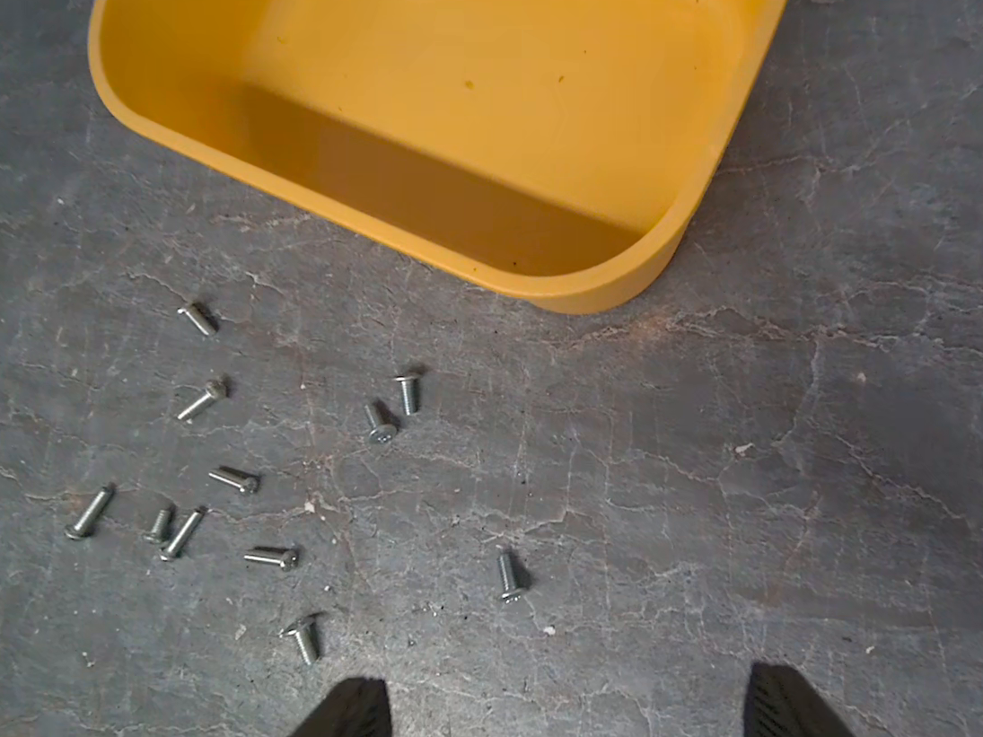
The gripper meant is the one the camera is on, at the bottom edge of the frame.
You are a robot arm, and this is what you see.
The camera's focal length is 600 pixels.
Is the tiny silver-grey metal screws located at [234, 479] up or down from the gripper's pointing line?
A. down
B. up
A. down

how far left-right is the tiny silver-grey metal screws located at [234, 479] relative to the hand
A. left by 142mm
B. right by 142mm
A. left by 142mm

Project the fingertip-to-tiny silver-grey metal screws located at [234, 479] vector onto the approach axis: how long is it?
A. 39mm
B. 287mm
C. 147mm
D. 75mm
C. 147mm

